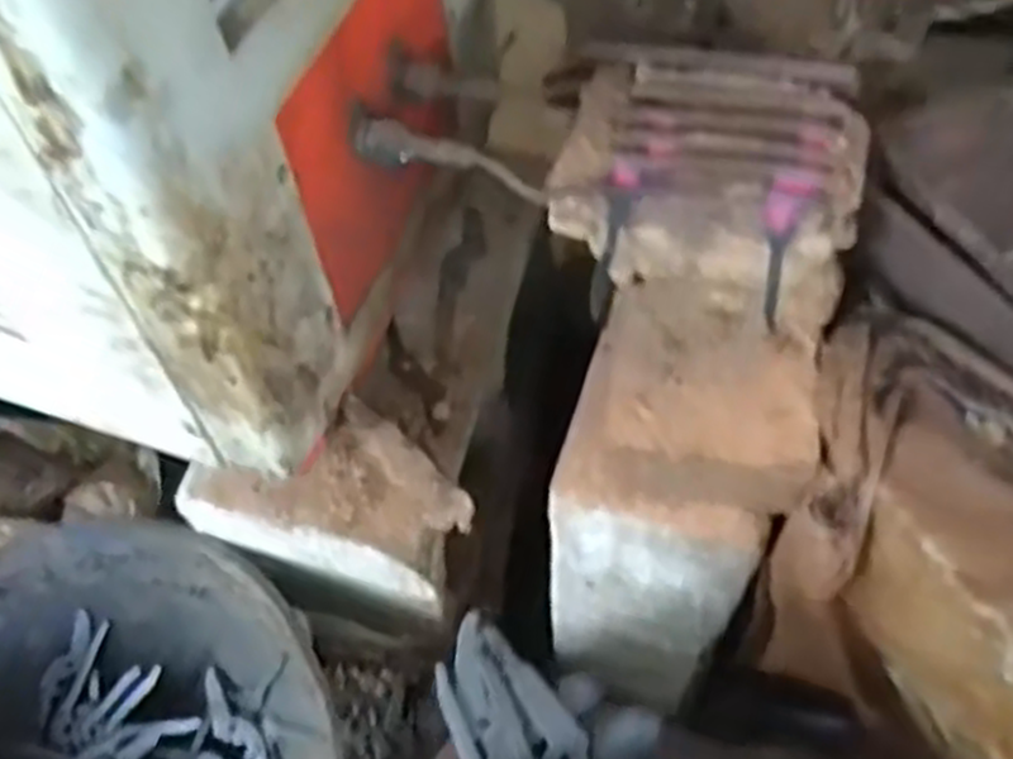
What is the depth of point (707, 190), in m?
0.537
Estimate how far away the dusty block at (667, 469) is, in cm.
63.2
